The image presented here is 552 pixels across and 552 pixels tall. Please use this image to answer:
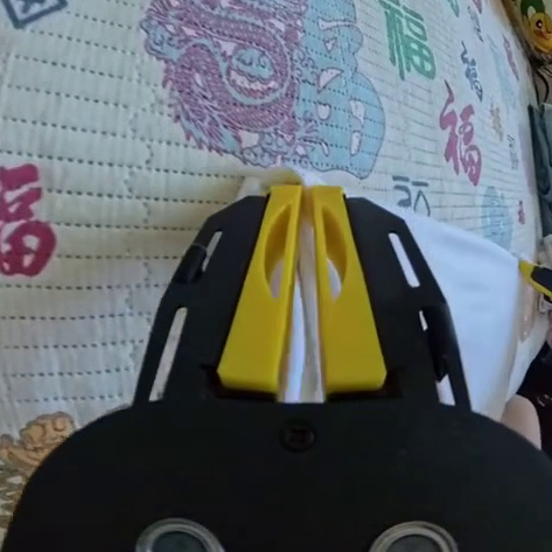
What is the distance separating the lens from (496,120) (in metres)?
0.38

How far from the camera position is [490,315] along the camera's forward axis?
0.37m

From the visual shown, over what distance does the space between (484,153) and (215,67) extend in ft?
1.20

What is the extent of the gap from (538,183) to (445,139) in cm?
54.6

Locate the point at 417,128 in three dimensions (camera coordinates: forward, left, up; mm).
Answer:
(249, -125, 124)

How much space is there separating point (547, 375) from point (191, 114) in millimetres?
1005

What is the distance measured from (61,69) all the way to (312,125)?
0.460ft

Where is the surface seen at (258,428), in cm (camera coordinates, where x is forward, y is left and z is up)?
(5.7, 0.3, -2.8)

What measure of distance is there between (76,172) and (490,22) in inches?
29.83

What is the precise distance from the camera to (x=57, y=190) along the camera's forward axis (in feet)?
0.38

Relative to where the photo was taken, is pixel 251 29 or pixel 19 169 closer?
pixel 19 169

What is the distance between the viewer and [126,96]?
0.396ft

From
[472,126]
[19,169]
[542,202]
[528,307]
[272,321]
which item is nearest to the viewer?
[272,321]

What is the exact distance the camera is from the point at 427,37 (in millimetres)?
258

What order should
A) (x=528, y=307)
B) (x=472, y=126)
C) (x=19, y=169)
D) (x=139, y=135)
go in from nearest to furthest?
(x=19, y=169) < (x=139, y=135) < (x=472, y=126) < (x=528, y=307)

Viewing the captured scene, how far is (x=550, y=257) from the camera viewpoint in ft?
1.85

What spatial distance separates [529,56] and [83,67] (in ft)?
4.14

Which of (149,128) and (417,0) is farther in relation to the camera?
(417,0)

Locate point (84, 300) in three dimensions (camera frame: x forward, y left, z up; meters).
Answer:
(0.129, 0.081, -0.015)

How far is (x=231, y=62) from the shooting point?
5.74 inches

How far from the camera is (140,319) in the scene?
14.5cm

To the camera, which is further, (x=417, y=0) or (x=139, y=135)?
(x=417, y=0)

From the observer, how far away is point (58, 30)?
0.314 feet
